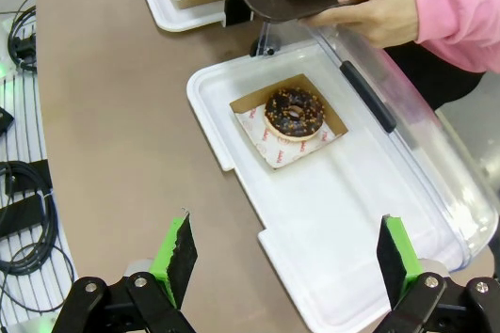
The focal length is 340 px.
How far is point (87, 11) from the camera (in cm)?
61.2
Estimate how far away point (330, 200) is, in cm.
49.0
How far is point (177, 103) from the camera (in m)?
0.537
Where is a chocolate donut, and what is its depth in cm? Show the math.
Location: (294, 113)
Opposite edges: (265, 114), (323, 114)
Apparent span = 323 - 265 = 58 px
Real span: about 9.2 cm
Depth = focal length * real span / apparent span = 340 * 9.2 / 58 = 53.9 cm
